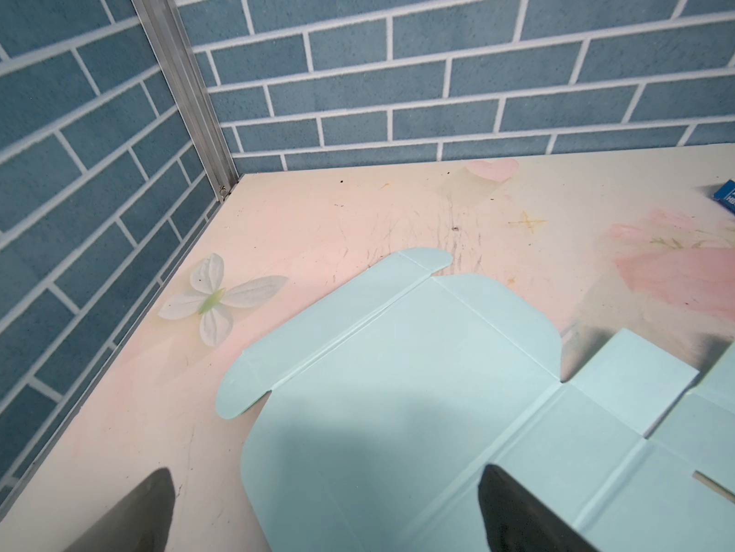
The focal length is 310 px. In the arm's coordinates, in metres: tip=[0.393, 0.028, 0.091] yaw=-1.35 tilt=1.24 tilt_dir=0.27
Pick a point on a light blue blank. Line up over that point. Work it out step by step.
Light blue blank: at (419, 405)
Where the gripper would land: (345, 537)
Offset right in the image: about 0.049 m
Offset up in the image: about 0.062 m
Image right, in the arm's axes = (cos(yaw), sin(yaw)) = (cos(-1.35), sin(-1.35)) = (0.219, -0.976)
Image up, in the arm's axes = (-sin(yaw), cos(yaw)) = (0.976, 0.219)
Move = offset right * image right + offset up * image up = 0.049 * (0.219, -0.976) + 0.062 * (0.976, 0.219) = (0.071, -0.034) m
Target = tip + move = (0.393, 0.028) + (0.071, -0.034) = (0.464, -0.006) m
Length of the move = sqrt(0.071^2 + (-0.034)^2) = 0.079 m
Lined up to begin with (within 0.02 m)? 0.079 >= 0.02, so no
